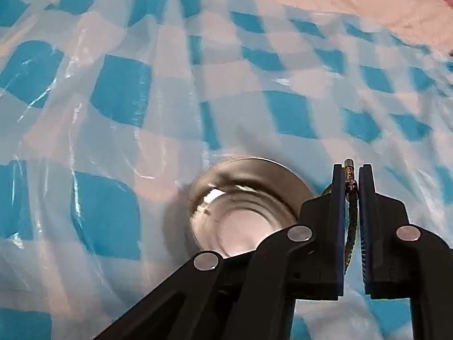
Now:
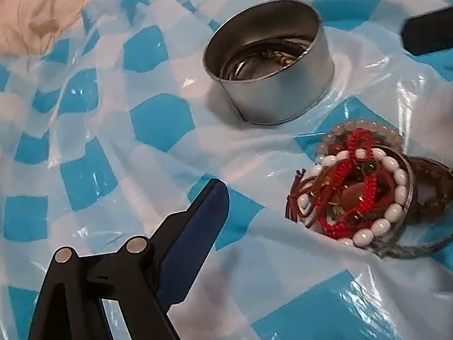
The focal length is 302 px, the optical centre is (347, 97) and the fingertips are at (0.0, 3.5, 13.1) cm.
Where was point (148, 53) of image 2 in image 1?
[124, 92]
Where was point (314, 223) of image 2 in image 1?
out of view
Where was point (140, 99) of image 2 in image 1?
[89, 166]
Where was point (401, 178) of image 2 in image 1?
out of view
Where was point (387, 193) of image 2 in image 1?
out of view
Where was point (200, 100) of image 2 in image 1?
[156, 211]
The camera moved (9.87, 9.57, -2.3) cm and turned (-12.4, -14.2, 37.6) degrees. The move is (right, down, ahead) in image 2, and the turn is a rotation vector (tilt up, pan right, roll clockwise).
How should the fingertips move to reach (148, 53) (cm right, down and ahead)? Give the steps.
Same point in image 1: (124, 92)
Lens distortion: too large to triangulate
Depth ≈ 26.2 cm
Right of the camera ≈ -20.5 cm
Down from the camera ≈ -4.6 cm
From the fingertips = (right, down, depth) - fingertips = (-20.5, -4.6, 26.2) - (0.0, 3.5, 13.1) = (-20.5, -8.1, 13.1) cm
Would closing now pinch that exact spot? no
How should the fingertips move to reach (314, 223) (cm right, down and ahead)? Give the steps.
Same point in image 1: out of view, so can't triangulate
Depth ≈ 14.9 cm
Right of the camera ≈ -1.7 cm
Down from the camera ≈ 6.6 cm
From the fingertips = (right, down, depth) - fingertips = (-1.7, 6.6, 14.9) - (0.0, 3.5, 13.1) = (-1.7, 3.1, 1.8) cm
Would closing now pinch that exact spot? no
